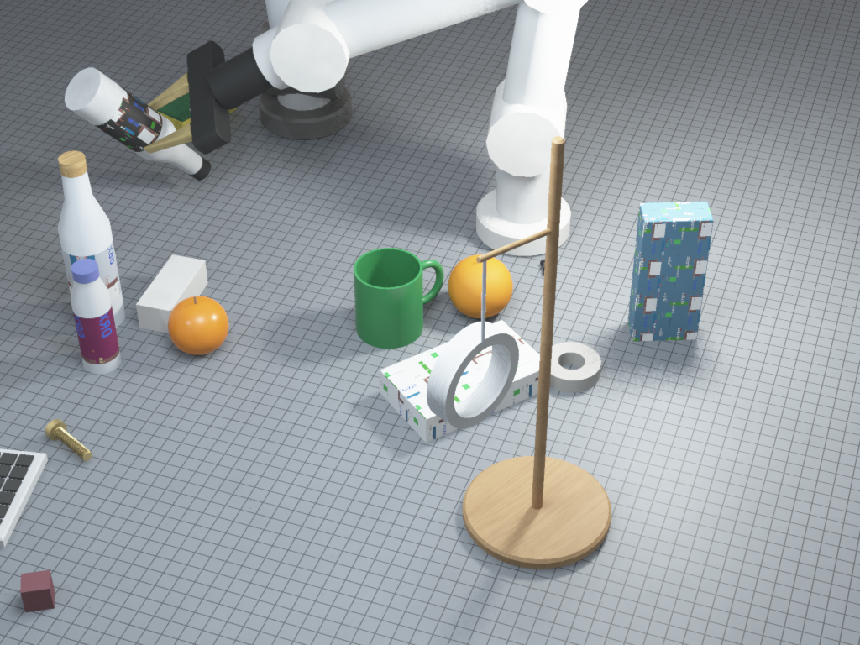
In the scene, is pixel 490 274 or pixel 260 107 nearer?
pixel 490 274

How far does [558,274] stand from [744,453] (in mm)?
376

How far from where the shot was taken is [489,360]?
170.6cm

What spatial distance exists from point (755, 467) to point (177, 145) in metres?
0.86

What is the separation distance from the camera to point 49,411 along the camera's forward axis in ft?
5.57

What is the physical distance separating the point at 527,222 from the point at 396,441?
40.3 centimetres

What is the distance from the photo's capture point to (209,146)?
186.1cm

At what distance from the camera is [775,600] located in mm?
1476

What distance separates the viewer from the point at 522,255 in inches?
75.57

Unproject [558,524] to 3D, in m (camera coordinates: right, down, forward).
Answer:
(0.133, 0.208, 1.538)

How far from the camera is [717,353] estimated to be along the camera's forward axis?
69.78 inches

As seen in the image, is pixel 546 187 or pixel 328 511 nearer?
pixel 328 511

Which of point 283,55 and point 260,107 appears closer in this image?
point 283,55

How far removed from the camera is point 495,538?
152.3cm

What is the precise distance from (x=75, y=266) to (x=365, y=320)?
1.118ft

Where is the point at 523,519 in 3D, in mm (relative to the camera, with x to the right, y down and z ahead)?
(97, 204, 1543)

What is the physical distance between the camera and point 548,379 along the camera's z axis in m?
1.44

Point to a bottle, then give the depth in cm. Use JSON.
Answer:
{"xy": [86, 229], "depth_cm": 171.8}
